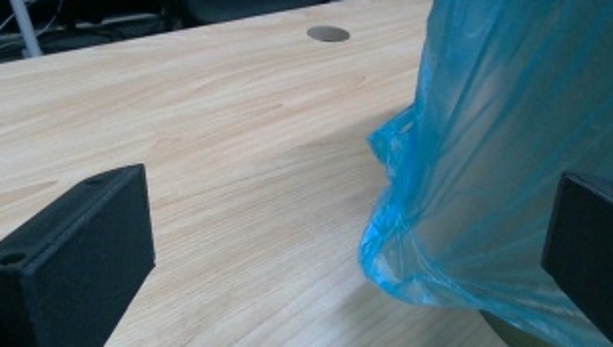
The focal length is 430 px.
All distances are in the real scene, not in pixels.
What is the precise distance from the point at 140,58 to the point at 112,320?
1.244 feet

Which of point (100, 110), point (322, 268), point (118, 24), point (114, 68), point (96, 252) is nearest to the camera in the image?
point (96, 252)

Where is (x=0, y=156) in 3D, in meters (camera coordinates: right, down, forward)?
(-0.203, -0.011, 0.286)

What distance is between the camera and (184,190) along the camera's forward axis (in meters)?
0.27

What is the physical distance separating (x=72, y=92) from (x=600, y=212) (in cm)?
37.8

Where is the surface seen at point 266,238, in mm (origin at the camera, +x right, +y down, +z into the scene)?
(-23, 37, 245)

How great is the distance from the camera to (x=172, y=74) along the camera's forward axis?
392 millimetres

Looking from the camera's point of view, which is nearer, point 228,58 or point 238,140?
point 238,140

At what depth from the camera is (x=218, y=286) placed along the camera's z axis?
21.8 cm

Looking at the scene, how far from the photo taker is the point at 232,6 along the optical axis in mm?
1040

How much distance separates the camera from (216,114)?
0.34m

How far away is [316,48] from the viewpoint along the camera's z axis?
0.46 m

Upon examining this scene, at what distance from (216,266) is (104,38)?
6.427 ft

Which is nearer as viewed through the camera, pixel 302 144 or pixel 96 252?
pixel 96 252

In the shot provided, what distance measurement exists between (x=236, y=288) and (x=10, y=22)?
2015mm

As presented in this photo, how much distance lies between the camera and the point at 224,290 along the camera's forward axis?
217mm

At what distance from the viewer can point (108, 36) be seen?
6.228 ft

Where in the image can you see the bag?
(566, 100)
